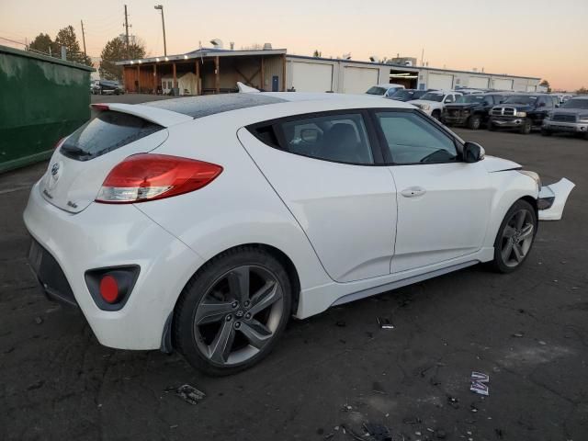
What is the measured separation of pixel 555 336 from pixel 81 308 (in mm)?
3093

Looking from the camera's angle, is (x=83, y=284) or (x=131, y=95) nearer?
(x=83, y=284)

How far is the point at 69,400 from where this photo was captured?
2.60 metres

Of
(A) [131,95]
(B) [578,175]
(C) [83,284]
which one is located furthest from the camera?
(A) [131,95]

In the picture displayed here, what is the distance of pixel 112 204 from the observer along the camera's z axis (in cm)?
248

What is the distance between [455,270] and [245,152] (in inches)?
92.2

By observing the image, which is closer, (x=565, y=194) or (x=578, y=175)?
(x=565, y=194)

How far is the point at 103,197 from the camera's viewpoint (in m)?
2.52

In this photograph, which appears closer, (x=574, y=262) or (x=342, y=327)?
(x=342, y=327)

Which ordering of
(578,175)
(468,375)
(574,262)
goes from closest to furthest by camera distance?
(468,375) → (574,262) → (578,175)

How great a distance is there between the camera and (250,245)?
274 centimetres

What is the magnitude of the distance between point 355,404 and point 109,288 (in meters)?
1.42

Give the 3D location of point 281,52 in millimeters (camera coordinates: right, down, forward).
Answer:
(-983, -13293, 38844)

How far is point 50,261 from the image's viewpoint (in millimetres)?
2709

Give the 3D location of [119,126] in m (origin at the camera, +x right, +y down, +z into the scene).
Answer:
(-1.04, -0.56, 2.93)

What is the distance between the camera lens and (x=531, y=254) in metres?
5.23

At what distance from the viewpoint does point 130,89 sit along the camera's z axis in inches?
2286

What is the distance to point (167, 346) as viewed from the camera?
2611 mm

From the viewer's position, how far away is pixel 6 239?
5.11m

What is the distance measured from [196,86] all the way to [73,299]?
48419 millimetres

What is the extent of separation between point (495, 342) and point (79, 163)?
9.52ft

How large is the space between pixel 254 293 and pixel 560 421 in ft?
5.79

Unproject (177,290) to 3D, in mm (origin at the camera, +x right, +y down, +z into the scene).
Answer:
(-595, 360, 2510)
